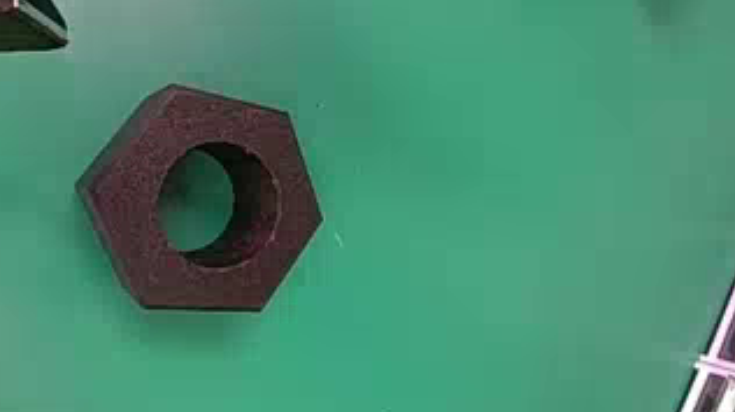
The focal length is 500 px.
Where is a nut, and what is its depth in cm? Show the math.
Location: (226, 275)
Endpoints: (133, 295), (271, 110)
Apparent span = √((271 − 133)² + (295 − 110)²) = 231 px
Physical span ≈ 9.2 cm
Distance = focal length × physical span / apparent span = 500 × 9.2 / 231 = 19.9 cm
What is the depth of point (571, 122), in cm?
39.1
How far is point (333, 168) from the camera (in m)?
0.285
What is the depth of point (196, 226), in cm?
24.6
